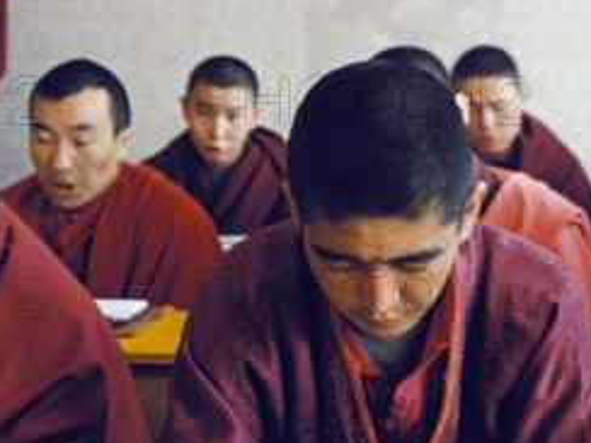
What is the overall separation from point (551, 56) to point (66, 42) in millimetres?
2485

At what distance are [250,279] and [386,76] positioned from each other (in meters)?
0.41

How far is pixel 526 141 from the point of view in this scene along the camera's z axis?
5.28m

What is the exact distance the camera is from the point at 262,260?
1.97 meters

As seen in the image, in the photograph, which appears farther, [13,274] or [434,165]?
[13,274]

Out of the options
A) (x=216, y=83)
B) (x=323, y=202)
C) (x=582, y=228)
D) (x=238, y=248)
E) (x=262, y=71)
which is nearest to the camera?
(x=323, y=202)

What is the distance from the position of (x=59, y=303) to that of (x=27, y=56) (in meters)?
4.72

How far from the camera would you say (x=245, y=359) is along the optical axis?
74.9 inches

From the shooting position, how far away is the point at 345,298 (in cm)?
176

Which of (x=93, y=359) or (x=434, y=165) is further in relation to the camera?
(x=93, y=359)

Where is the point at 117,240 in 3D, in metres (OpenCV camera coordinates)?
(-0.49, 0.05, 3.63)

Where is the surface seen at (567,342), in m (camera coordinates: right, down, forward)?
(0.41, 0.18, 1.88)

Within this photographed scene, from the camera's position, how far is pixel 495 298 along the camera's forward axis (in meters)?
1.89

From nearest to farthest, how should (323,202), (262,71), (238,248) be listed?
(323,202) → (238,248) → (262,71)

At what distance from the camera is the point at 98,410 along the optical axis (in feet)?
7.07

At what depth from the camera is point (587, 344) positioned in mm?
1917

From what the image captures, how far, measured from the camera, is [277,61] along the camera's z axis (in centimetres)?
646

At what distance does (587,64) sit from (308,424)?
470 centimetres

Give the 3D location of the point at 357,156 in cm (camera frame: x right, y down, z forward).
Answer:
(8, -8, 165)

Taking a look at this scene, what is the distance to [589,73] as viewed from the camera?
6.25 meters

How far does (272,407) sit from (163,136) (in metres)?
4.80

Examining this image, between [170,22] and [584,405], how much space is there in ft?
16.3

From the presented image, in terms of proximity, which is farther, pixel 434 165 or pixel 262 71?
pixel 262 71
